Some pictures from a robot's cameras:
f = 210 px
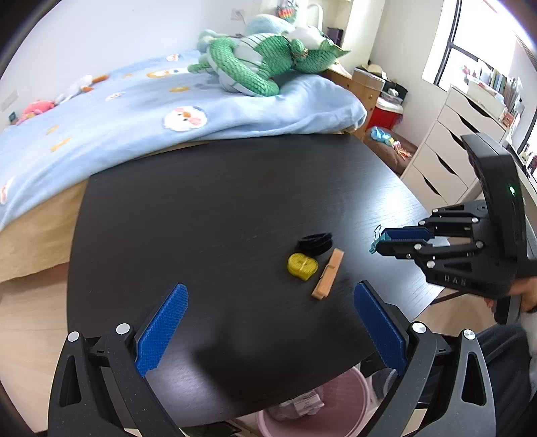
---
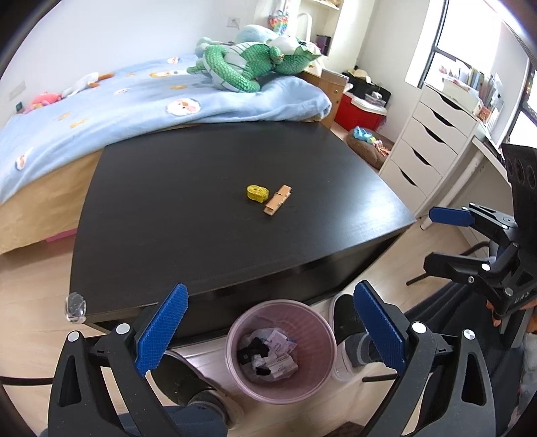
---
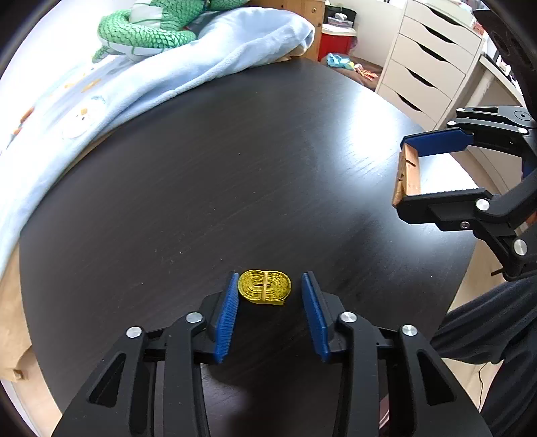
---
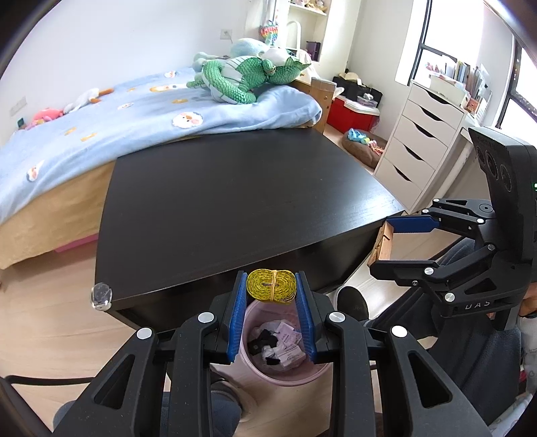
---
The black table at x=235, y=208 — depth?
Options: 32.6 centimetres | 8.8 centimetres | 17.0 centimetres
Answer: 32.6 centimetres
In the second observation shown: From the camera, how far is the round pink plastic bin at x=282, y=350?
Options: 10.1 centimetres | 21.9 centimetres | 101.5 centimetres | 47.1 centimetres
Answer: 47.1 centimetres
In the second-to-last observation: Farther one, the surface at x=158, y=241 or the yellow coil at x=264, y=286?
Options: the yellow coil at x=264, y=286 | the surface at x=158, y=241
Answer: the surface at x=158, y=241
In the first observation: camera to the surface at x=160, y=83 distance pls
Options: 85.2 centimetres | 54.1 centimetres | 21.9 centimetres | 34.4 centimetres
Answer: 54.1 centimetres
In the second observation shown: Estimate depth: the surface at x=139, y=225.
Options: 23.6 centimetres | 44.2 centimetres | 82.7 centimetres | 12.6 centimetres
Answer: 23.6 centimetres
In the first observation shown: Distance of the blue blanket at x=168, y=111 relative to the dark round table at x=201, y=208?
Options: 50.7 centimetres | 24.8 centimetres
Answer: 24.8 centimetres
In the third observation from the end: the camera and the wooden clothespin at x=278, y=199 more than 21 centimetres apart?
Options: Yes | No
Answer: Yes
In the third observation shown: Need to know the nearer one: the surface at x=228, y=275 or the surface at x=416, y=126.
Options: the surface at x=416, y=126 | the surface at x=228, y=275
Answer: the surface at x=228, y=275
